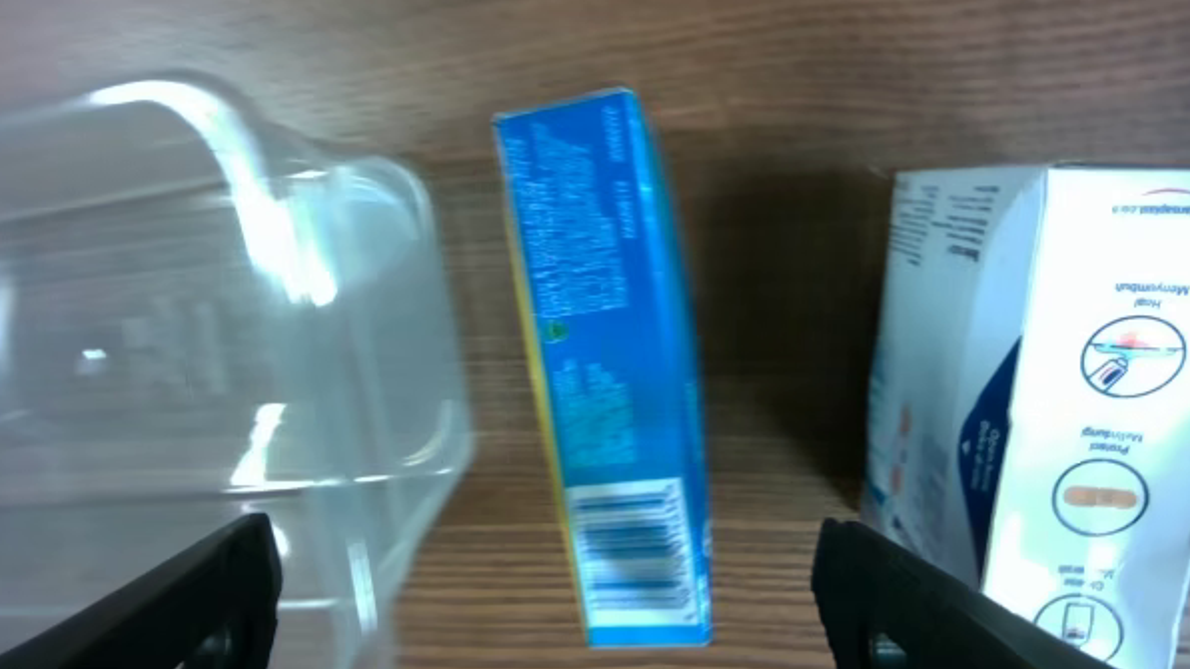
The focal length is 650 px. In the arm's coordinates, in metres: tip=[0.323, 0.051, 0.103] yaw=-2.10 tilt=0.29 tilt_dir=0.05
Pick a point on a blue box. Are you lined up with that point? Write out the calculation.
Blue box: pixel (611, 348)
Where the gripper would land: (593, 445)
Offset right in the image ≈ 0.003 m
Offset up in the image ≈ 0.021 m
Image right, in the arm's axes = (cos(yaw), sin(yaw)) = (cos(-2.10), sin(-2.10)) = (-0.505, -0.863)
Image up, in the arm's axes = (-sin(yaw), cos(yaw)) = (0.863, -0.505)
Move = offset right · image right + offset up · image up = 0.003 · (-0.505, -0.863) + 0.021 · (0.863, -0.505) = (0.017, -0.013) m
New position = tip + move = (0.323, 0.051) + (0.017, -0.013) = (0.340, 0.038) m
Length of the move = √(0.017² + (-0.013)²) = 0.021 m
Lined up (within 0.02 m)? 0.021 ≥ 0.02, so no
